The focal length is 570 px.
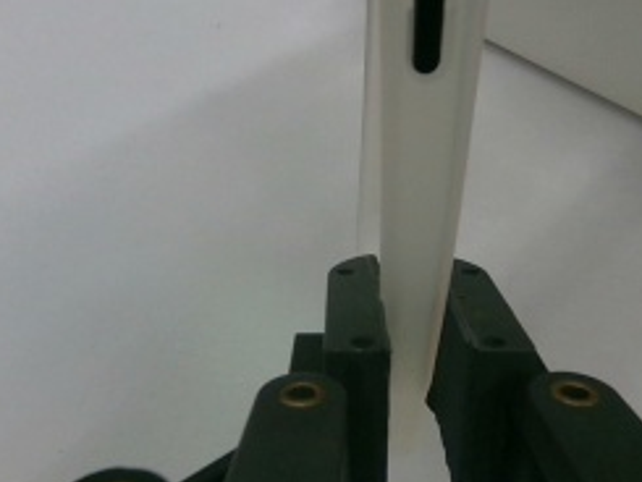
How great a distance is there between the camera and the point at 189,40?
0.306m

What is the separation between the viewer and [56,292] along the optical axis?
206mm

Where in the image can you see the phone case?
(420,148)

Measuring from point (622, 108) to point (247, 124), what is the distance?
7.37 inches

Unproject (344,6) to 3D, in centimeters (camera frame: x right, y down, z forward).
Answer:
(1.4, -13.6, 33.4)

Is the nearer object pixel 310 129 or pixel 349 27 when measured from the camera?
pixel 310 129

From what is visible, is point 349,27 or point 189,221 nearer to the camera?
point 189,221

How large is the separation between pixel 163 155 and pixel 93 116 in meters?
0.042

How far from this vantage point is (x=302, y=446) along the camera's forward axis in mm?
63

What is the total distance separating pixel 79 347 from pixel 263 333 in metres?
0.061

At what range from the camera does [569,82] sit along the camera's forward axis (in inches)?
11.54

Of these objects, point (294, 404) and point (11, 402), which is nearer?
point (294, 404)

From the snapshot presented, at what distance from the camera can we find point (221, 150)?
0.255m

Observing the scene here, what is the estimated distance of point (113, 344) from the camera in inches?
7.65

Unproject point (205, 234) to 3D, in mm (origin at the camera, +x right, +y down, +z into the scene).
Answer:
(-44, -2, 225)

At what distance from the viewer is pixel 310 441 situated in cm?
6.3

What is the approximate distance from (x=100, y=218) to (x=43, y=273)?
3.0 cm

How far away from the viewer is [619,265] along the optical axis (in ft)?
0.724
